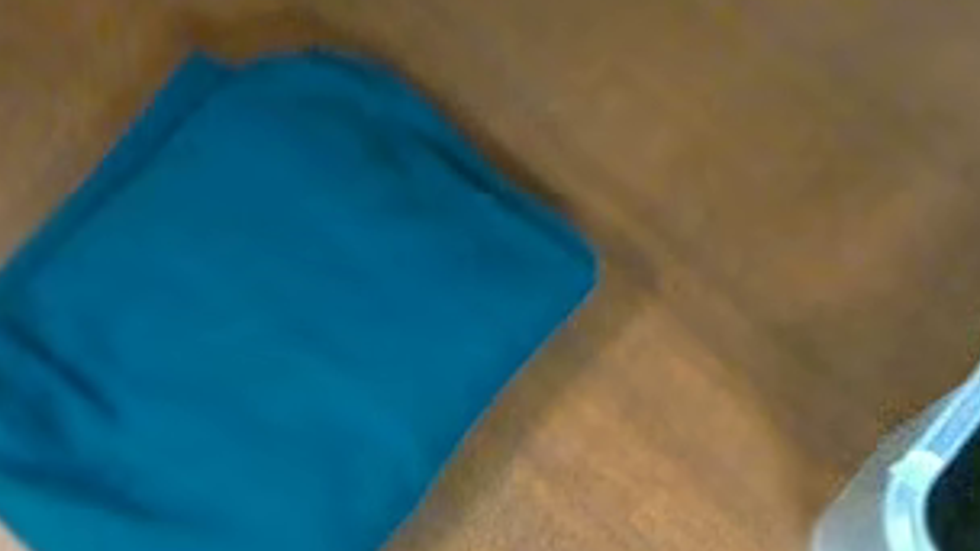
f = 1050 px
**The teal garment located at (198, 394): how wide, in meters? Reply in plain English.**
The breadth of the teal garment located at (198, 394) is about 0.241 meters.

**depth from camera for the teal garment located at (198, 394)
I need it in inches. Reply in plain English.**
The teal garment located at (198, 394) sits 15.9 inches from the camera.

